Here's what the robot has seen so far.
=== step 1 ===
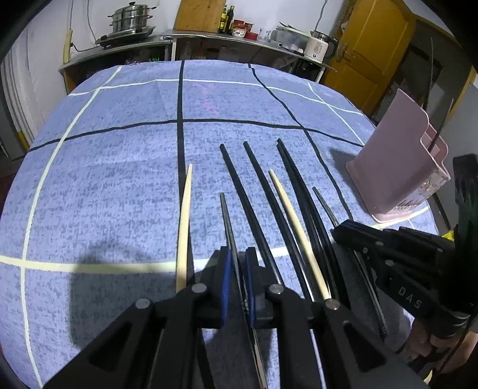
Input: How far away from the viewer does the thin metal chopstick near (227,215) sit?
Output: 14.2cm
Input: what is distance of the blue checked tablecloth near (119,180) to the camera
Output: 13.5cm
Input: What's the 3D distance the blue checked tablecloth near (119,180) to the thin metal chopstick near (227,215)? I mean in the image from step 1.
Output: 9.9cm
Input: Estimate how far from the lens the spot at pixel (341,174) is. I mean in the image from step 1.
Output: 20.4cm
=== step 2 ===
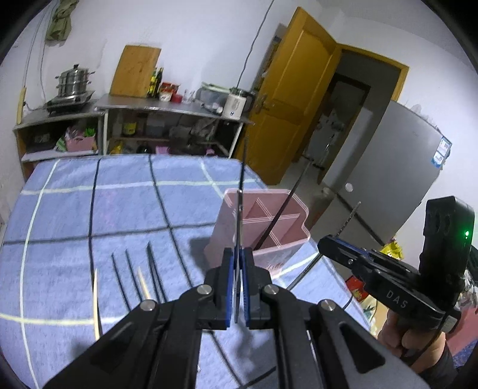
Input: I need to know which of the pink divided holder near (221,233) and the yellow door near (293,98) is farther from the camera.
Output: The yellow door
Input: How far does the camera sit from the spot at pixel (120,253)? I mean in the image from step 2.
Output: 26.5cm
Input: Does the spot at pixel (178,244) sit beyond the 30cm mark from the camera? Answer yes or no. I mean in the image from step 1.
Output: No
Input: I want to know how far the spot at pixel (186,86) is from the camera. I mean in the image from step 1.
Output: 24.9cm
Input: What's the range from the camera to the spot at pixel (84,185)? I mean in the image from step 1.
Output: 12.2cm
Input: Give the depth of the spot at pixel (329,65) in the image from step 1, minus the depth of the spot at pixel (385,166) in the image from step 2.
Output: 17.4cm
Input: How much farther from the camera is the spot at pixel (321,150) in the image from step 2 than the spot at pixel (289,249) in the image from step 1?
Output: 348.4cm
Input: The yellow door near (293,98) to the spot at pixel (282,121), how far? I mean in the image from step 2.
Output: 25.9cm
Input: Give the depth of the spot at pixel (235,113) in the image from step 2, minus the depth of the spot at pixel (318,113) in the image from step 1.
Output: 95.6cm
